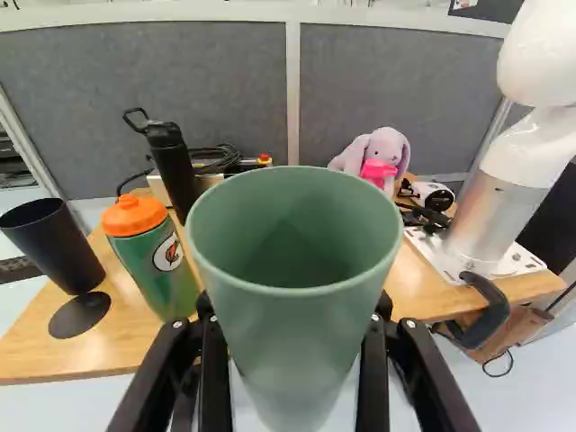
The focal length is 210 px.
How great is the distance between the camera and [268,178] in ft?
0.35

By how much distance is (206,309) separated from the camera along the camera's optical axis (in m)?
0.12

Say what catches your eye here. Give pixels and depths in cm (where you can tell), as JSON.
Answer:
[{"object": "table", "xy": [441, 292], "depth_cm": 41.9}, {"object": "pink bottle", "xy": [377, 171], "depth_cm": 49.8}, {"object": "green cup", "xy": [293, 343]}]

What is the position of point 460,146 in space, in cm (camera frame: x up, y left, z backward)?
(34.5, -72.1, -93.1)

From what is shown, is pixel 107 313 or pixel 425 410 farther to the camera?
pixel 107 313

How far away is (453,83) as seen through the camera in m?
0.78

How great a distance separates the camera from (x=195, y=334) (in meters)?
0.12

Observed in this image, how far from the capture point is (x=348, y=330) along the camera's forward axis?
0.07 metres

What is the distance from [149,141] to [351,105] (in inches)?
25.67

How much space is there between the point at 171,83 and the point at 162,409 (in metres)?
0.82

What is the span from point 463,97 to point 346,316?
1.11 metres

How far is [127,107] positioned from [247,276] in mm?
836

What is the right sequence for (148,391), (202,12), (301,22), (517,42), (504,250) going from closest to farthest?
(148,391)
(517,42)
(504,250)
(202,12)
(301,22)

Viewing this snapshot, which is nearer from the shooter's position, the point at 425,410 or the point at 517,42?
the point at 425,410

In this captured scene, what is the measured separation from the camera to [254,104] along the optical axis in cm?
71.9

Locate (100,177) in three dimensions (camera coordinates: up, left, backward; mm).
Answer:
(171, 710, -765)

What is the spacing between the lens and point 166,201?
2.059 ft

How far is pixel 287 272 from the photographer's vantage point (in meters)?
0.14
